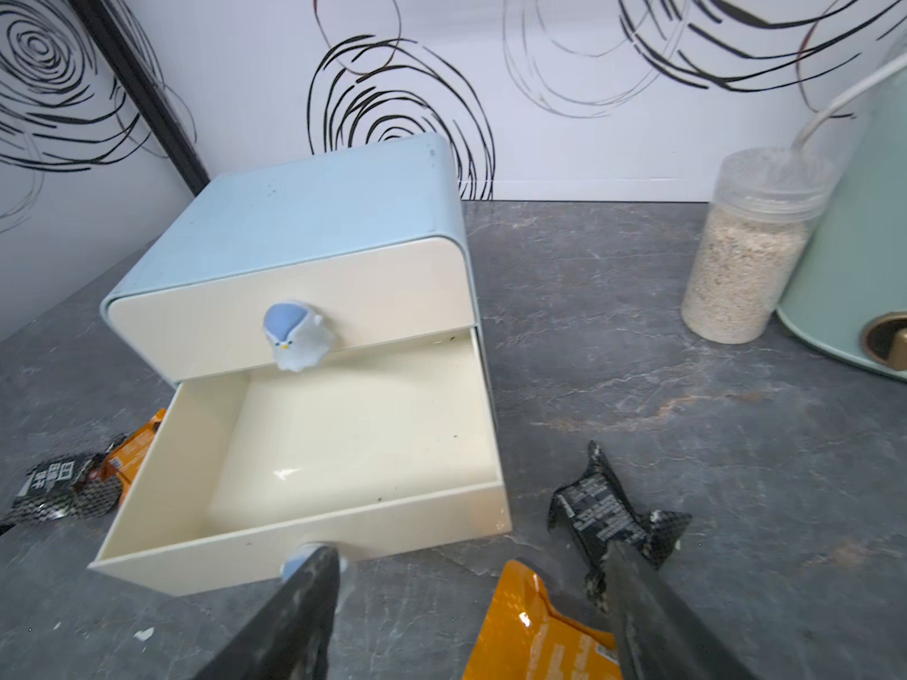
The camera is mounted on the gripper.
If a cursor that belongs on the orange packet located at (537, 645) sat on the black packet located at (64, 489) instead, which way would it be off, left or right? left
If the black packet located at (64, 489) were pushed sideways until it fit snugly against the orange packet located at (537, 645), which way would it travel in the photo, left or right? right
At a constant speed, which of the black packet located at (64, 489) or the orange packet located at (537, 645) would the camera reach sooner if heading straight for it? the orange packet
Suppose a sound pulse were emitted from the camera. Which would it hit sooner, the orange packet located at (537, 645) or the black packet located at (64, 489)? the orange packet
